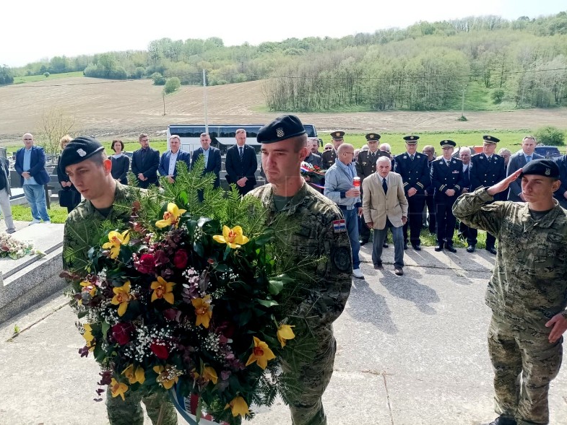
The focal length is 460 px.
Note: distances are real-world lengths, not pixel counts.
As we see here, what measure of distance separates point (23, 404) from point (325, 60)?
6883cm

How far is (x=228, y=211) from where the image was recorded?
1908 mm

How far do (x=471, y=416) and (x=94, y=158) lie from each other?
3181 mm

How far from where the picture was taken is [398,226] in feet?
22.4

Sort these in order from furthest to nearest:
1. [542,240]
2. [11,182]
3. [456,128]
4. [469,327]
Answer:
[456,128] > [11,182] > [469,327] > [542,240]

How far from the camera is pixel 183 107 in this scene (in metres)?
69.5

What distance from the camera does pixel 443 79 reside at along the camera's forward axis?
6120cm

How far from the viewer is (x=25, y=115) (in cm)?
6148

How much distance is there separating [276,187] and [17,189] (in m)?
14.7

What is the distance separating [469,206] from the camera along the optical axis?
3314 mm

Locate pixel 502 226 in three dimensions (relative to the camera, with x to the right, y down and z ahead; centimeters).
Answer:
(152, 10, 321)

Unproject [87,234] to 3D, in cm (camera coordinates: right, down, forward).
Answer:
(-90, 10, 212)

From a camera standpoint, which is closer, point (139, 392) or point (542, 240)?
point (139, 392)

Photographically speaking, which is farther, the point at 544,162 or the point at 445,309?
the point at 445,309

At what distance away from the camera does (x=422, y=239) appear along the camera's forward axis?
27.6 ft

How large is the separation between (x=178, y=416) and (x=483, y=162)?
22.8 ft

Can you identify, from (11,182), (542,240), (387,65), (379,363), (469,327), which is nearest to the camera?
(542,240)

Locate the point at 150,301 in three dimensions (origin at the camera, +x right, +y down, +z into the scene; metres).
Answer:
(-0.51, 0.34, 1.76)

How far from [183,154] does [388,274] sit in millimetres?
4720

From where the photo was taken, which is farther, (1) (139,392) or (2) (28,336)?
(2) (28,336)

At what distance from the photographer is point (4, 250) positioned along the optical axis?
547 centimetres

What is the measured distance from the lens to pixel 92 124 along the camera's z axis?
60755 mm

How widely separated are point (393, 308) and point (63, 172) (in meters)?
3.91
